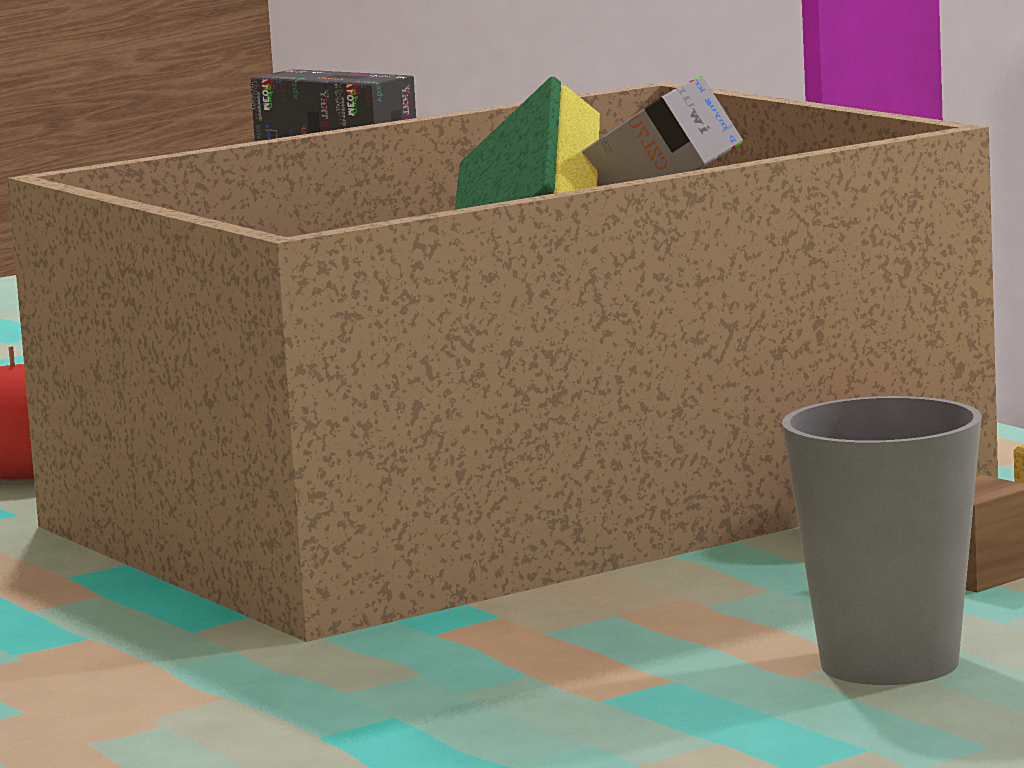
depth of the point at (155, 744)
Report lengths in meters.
1.33 m

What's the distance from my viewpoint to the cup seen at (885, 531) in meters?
1.33 m

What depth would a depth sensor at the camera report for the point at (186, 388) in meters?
1.51 m

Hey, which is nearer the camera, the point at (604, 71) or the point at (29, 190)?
the point at (29, 190)

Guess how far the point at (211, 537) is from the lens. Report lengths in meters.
1.52 m

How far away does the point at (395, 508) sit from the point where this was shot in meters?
1.47 m

